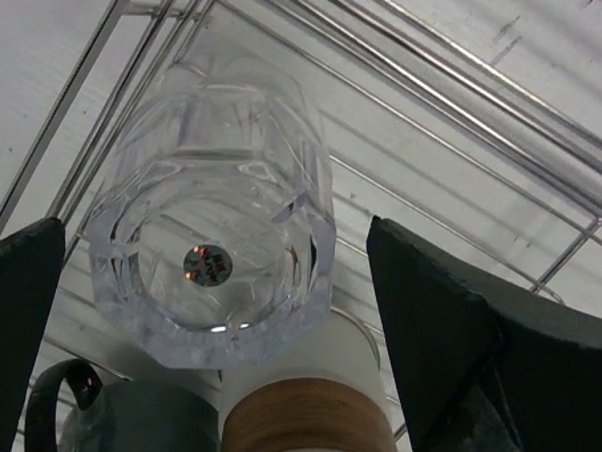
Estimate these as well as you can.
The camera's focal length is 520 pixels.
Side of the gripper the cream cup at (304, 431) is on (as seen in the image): right
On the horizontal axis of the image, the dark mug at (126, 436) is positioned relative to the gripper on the left.
